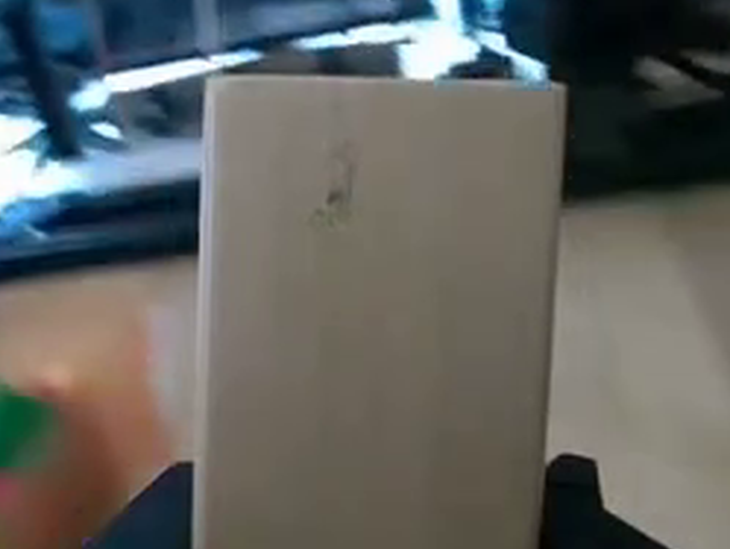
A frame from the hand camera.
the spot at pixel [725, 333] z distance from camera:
42.0 cm.
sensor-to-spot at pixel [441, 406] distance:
8.2 cm.
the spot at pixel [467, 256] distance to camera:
8.2 cm.
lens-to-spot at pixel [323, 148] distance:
8.1 cm.
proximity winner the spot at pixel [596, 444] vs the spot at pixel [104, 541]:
The spot at pixel [104, 541].
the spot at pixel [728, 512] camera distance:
33.6 cm.
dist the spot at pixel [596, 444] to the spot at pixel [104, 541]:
31.7 cm.
